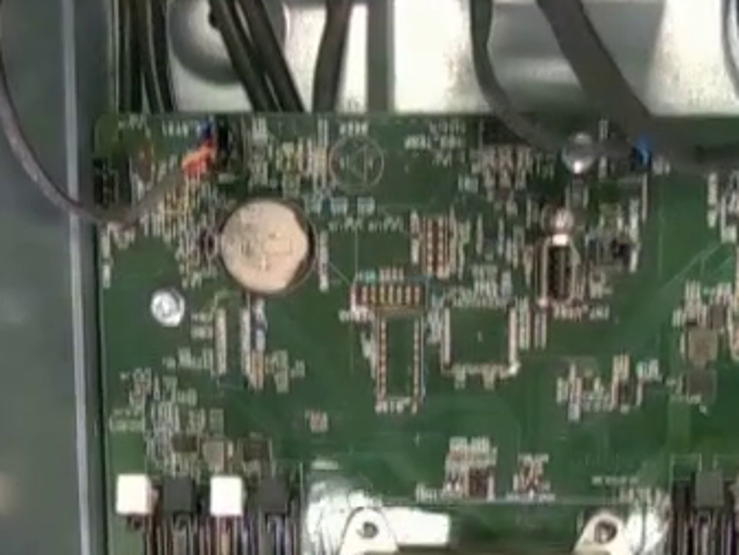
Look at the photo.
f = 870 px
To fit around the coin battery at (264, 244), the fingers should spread 2.2 cm.
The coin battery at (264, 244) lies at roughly 19.5 cm from the camera.
